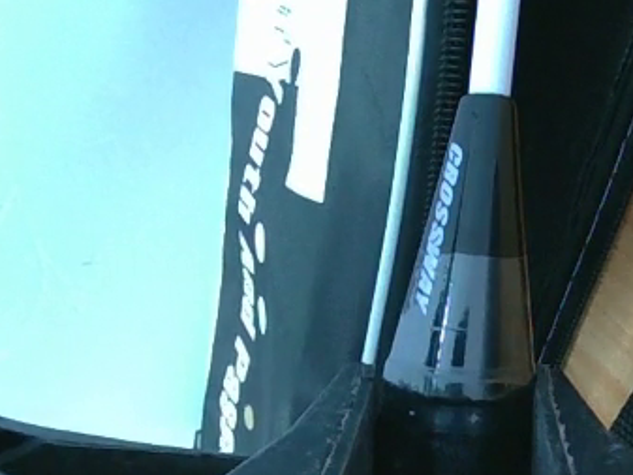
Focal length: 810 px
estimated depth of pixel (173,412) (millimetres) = 512
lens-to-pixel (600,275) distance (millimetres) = 196
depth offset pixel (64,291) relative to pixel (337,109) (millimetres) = 242
